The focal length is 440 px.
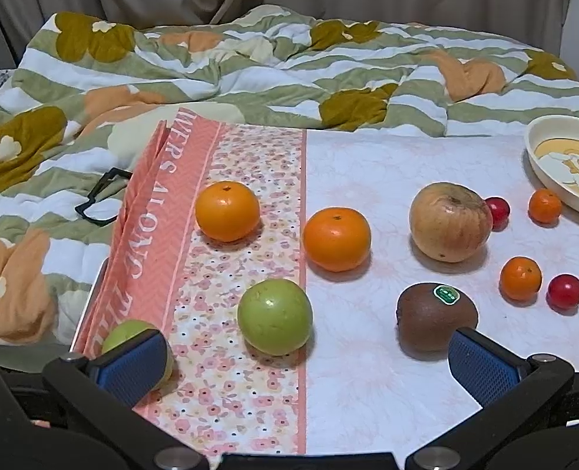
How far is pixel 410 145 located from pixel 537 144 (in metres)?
0.168

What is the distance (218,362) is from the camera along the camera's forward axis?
0.321m

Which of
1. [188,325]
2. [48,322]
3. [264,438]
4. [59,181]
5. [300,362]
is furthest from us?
[59,181]

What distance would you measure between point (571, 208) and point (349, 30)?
108.9 centimetres

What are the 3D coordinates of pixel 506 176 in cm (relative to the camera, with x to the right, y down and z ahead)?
(24.9, -6.8, 45.9)

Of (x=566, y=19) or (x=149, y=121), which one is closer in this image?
(x=149, y=121)

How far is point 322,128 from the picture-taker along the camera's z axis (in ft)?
2.922

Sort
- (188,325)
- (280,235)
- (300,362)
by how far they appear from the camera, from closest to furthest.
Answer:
(300,362) → (188,325) → (280,235)

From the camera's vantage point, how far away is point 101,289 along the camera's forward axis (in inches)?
12.97

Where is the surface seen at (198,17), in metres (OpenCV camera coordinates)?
(-0.323, -0.760, 1.383)

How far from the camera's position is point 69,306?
0.633 metres

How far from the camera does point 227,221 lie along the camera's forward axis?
0.387 metres

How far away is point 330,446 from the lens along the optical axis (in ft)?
0.884

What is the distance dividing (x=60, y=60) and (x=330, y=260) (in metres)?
1.044

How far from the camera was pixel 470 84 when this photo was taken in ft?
3.188

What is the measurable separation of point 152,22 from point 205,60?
19.32 inches

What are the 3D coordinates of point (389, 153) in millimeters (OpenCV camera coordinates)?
(115, -94, 496)

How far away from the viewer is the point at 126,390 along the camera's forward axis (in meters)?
0.116

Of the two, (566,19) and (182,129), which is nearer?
(182,129)

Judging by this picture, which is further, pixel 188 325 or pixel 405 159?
pixel 405 159

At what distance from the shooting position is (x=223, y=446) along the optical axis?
27.2cm

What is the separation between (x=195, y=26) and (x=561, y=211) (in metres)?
1.347

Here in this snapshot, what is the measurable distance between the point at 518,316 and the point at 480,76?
34.08 inches
